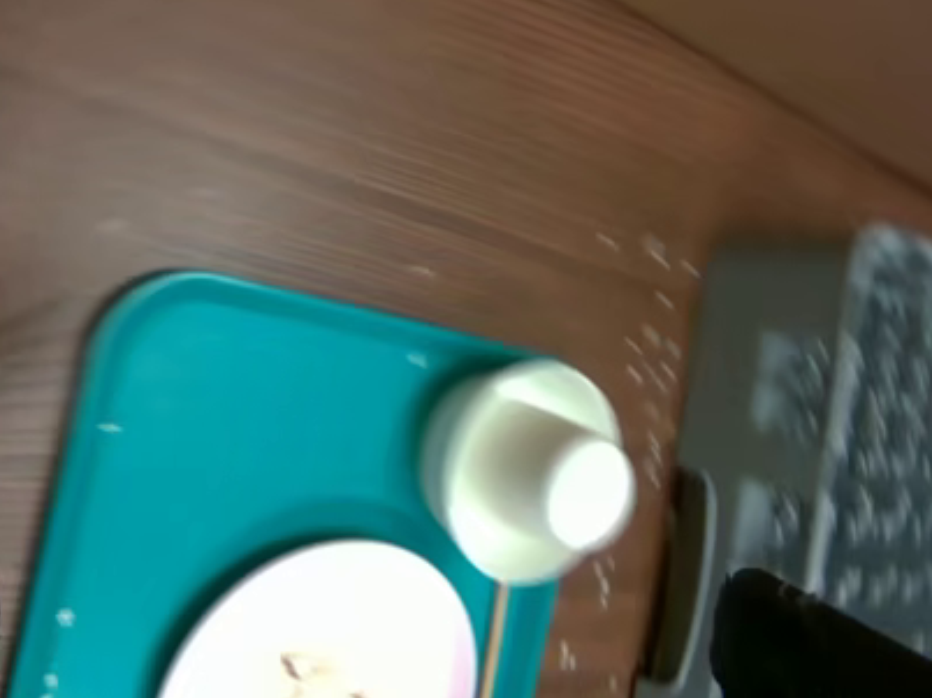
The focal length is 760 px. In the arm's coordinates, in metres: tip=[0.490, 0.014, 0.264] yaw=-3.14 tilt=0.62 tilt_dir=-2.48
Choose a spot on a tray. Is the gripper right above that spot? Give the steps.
Tray: at (193, 420)
Where the gripper would land: (52, 351)
Error right in the picture ≈ 0.063 m
Error up in the picture ≈ -0.036 m
Picture right, in the arm's axes = (cos(yaw), sin(yaw)) = (cos(-3.14), sin(-3.14)) = (-1.000, -0.002)
Picture up, in the arm's axes = (-sin(yaw), cos(yaw)) = (0.002, -1.000)
Move = error right * picture right + error up * picture up = 0.063 * (-1.000, -0.002) + (-0.036) * (0.002, -1.000) = (-0.063, 0.036) m
Goal = tip + move = (0.490, 0.014) + (-0.063, 0.036) = (0.427, 0.050) m
Distance to move = sqrt((-0.063)^2 + 0.036^2) = 0.073 m
Lined up (within 0.02 m)? 0.073 >= 0.02, so no
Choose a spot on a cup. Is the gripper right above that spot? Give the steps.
Cup: at (541, 478)
Where the gripper would land: (52, 351)
Error right in the picture ≈ 0.209 m
Error up in the picture ≈ -0.062 m
Picture right, in the arm's axes = (cos(yaw), sin(yaw)) = (cos(-3.14), sin(-3.14)) = (-1.000, -0.002)
Picture up, in the arm's axes = (-sin(yaw), cos(yaw)) = (0.002, -1.000)
Move = error right * picture right + error up * picture up = 0.209 * (-1.000, -0.002) + (-0.062) * (0.002, -1.000) = (-0.209, 0.062) m
Goal = tip + move = (0.490, 0.014) + (-0.209, 0.062) = (0.281, 0.076) m
Distance to move = sqrt((-0.209)^2 + 0.062^2) = 0.218 m
Lined up (within 0.02 m)? 0.218 >= 0.02, so no
